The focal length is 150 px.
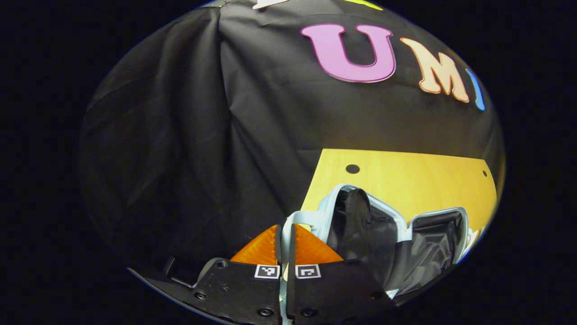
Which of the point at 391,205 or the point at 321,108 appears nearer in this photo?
the point at 391,205

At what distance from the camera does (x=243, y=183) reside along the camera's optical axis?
26.30 inches

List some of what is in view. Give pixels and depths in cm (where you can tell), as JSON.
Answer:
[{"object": "wooden table", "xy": [405, 176], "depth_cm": 37.1}, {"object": "small light-blue suitcase", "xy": [337, 193]}]

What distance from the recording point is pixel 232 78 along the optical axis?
467 mm

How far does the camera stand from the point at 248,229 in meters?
0.724

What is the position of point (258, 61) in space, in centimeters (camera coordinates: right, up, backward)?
(-11.5, 45.0, -40.5)

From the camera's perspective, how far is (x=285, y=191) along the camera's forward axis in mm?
851

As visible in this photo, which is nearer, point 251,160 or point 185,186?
point 185,186

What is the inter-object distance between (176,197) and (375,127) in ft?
2.703

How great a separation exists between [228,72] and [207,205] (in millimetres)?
653

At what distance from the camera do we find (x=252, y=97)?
518mm

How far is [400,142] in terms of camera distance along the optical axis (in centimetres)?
46.0

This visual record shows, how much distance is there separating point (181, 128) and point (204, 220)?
0.451 meters

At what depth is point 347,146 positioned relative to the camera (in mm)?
570

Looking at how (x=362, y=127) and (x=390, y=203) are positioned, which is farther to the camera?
(x=362, y=127)

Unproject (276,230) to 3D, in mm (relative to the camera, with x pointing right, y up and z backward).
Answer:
(-11, -68, -120)

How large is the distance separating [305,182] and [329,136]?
1.126 feet

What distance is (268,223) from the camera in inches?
32.72
